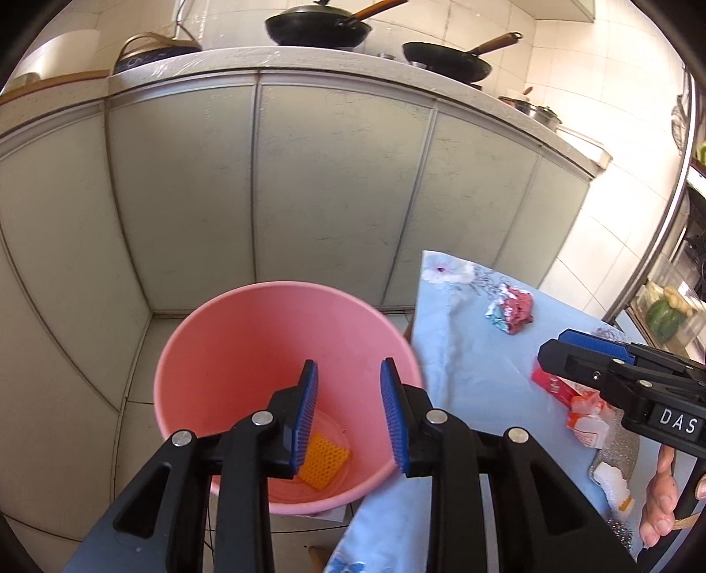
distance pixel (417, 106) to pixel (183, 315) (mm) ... 893
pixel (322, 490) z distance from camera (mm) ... 302
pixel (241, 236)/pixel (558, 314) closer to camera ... pixel (558, 314)
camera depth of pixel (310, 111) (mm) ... 467
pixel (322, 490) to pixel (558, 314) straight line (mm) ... 439
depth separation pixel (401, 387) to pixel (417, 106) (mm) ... 393
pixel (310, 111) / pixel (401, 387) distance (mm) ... 574
